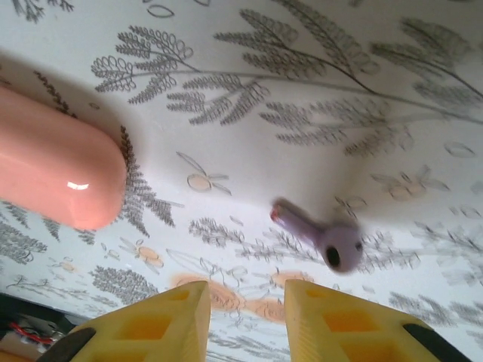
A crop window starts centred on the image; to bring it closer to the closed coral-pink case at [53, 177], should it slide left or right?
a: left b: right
a
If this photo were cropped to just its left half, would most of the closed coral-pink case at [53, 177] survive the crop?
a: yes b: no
a
